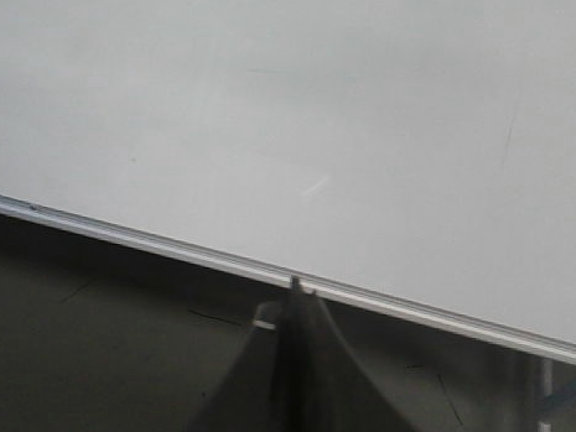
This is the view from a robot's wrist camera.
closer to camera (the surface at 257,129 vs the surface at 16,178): the surface at 257,129
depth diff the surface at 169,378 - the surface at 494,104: 75 cm
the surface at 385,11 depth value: 38 cm
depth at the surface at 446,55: 39 cm
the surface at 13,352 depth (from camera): 116 cm
